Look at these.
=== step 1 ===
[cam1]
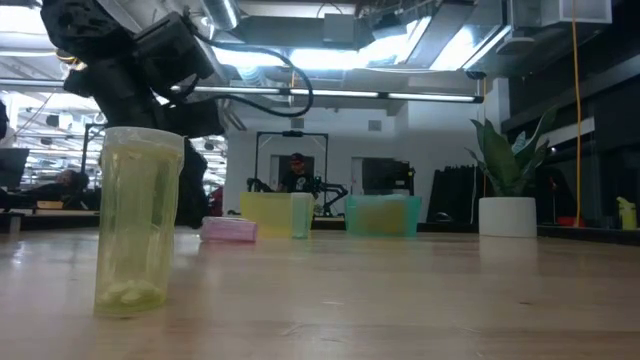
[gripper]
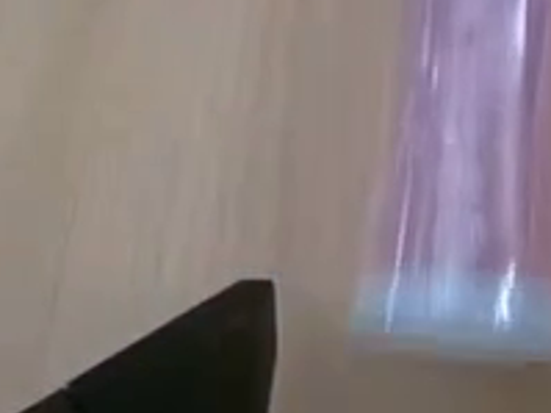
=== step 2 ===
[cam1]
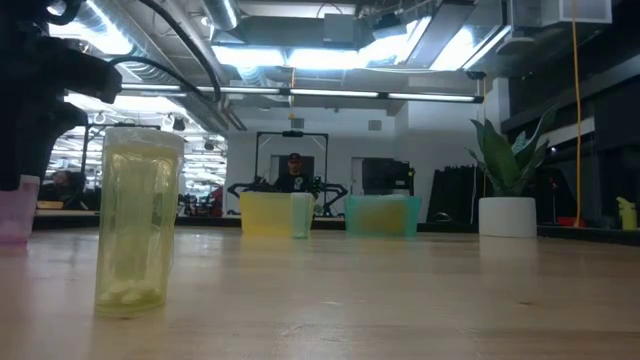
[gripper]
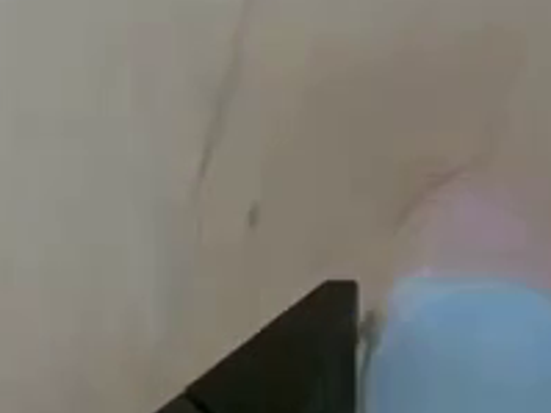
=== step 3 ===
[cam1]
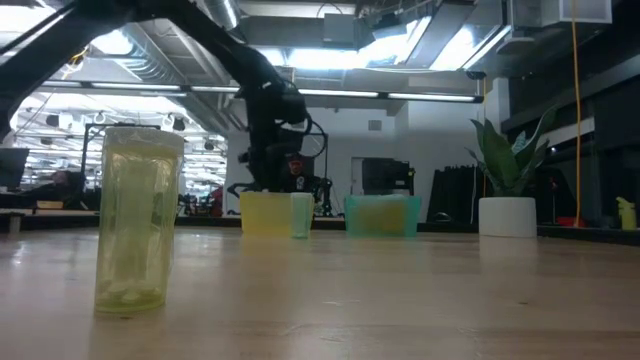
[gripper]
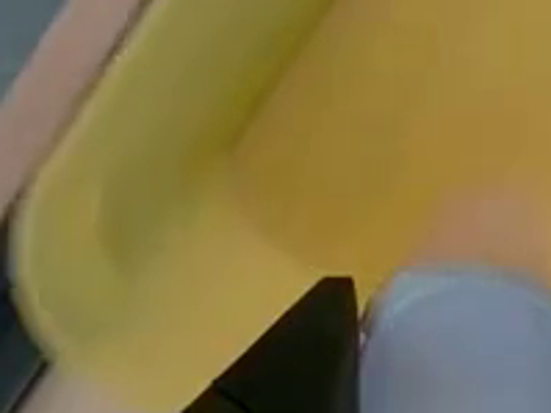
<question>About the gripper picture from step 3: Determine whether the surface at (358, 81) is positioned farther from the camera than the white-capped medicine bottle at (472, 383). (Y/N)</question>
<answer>Y</answer>
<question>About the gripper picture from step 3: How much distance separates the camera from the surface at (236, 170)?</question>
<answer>176 mm</answer>
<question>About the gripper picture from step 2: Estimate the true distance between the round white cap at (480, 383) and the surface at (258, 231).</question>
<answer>66 mm</answer>
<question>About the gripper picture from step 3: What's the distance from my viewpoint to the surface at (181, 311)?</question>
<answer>183 mm</answer>
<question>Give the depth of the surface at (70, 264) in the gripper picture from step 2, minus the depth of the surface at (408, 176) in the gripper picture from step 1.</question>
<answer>32 mm</answer>
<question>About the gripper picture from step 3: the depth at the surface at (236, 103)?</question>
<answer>168 mm</answer>
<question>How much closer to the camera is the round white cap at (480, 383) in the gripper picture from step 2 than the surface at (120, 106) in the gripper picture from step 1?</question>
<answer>46 mm</answer>
